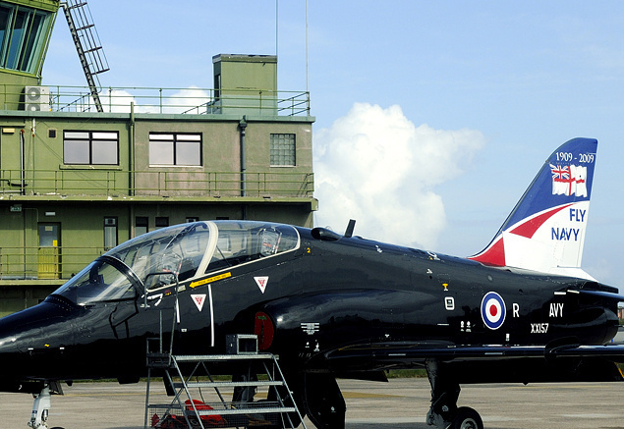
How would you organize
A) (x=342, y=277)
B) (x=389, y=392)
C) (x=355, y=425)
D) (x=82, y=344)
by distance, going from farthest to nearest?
1. (x=389, y=392)
2. (x=355, y=425)
3. (x=342, y=277)
4. (x=82, y=344)

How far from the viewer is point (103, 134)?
48.0 meters

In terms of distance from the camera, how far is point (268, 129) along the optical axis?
164ft

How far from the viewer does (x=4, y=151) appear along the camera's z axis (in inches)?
1835

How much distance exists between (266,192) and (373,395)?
58.8 ft

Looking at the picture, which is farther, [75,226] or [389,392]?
[75,226]

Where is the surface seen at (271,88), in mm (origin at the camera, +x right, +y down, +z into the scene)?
(-1957, -6082, 50674)

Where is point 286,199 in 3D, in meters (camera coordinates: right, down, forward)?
(-1.20, -0.69, 48.92)

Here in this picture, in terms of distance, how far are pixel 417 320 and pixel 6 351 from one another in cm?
694

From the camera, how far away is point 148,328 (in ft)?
49.4

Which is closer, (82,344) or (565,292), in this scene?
(82,344)

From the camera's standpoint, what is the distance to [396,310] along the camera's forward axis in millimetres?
17257

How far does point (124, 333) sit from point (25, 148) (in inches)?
1333

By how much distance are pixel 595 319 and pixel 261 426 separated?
7.47 metres

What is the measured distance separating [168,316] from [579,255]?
9.97 metres

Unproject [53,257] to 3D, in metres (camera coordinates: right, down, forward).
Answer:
(-11.79, 1.97, 47.13)

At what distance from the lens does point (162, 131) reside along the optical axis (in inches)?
1920

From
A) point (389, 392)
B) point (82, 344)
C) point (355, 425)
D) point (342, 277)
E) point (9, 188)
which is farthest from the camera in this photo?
point (9, 188)

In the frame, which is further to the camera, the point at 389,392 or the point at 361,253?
the point at 389,392

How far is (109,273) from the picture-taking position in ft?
50.0

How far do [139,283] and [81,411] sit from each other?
13.0 metres

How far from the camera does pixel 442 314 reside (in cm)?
1782
